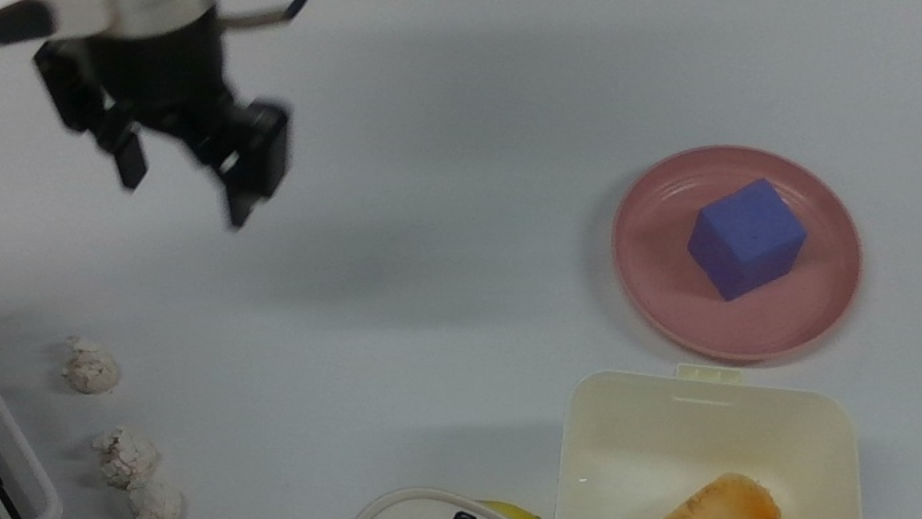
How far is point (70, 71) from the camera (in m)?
0.65
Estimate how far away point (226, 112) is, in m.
0.63
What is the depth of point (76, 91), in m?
0.66
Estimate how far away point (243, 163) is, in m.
0.68
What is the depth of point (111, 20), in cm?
54.0
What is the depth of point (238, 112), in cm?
62.6
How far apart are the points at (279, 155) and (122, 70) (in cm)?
11.0
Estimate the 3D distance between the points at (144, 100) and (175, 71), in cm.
2.4
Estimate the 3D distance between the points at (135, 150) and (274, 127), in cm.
12.8
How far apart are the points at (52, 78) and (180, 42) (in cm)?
11.9
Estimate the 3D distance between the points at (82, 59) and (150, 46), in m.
0.05
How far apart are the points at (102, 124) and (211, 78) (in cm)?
9.2
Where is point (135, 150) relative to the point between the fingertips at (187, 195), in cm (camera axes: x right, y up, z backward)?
-2.8, 2.5, 1.2
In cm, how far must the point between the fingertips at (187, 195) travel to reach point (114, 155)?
5.0
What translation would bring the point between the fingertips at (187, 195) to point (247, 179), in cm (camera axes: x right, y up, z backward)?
4.6, 0.0, 5.2
